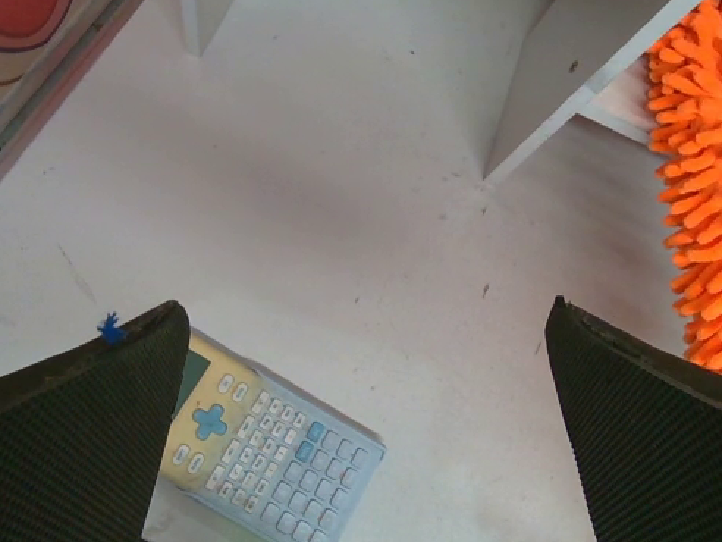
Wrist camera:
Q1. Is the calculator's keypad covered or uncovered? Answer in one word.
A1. Uncovered

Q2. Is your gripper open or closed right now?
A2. My gripper is open, with a wide gap between its two fingers.

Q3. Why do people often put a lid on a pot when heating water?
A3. A lid keeps heat and steam in, so the water boils faster.

Q4. For this image, determine the depth of the calculator located at (263, 444).
A4. About 350 mm

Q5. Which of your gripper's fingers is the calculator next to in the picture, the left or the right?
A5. The calculator is next to the left finger, which partly hides it.

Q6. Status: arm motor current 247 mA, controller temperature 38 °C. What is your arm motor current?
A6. My arm motor current is 247 mA.

